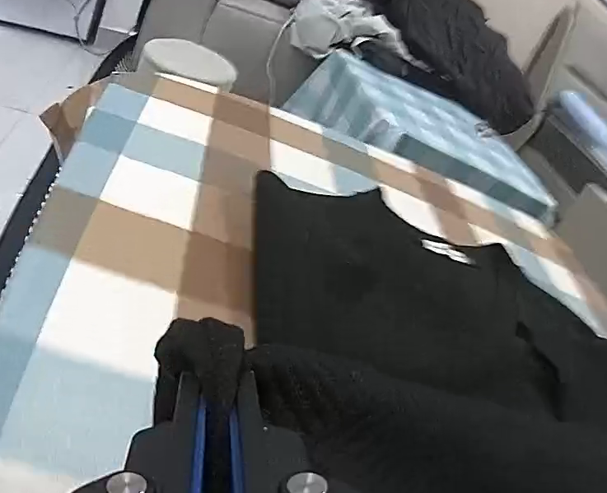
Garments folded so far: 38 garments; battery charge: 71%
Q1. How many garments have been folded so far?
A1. So far, 38 garments have been folded.

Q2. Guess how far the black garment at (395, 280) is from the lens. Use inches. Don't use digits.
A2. sixteen inches

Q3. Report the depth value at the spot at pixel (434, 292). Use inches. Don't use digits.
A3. sixteen inches

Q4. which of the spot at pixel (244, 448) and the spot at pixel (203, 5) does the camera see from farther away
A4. the spot at pixel (203, 5)

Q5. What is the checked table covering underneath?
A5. The checked covering is under a black garment.

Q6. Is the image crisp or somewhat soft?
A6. The image is somewhat soft, with fine details looking blurred.

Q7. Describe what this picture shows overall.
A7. A gripper at the bottom of the view is holding part of a black garment that lies on a table with a checked covering in brown, blue and white. Behind the table are grey seats, a round pale stool-like object, and a blue checked surface with dark and light fabric piled near it.

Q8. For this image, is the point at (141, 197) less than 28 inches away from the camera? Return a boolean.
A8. true

